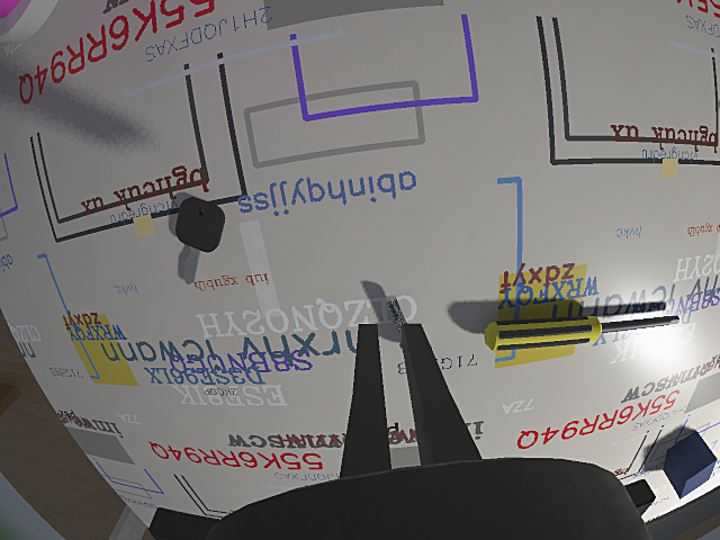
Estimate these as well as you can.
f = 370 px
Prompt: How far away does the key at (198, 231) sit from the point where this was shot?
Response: 181 millimetres

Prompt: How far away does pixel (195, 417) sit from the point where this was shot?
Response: 242 millimetres

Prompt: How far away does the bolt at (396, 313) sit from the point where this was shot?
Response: 188 millimetres

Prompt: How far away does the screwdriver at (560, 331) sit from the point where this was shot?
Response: 180 millimetres

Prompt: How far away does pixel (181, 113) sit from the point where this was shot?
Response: 160 millimetres

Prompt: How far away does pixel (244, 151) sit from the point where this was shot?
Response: 167 millimetres

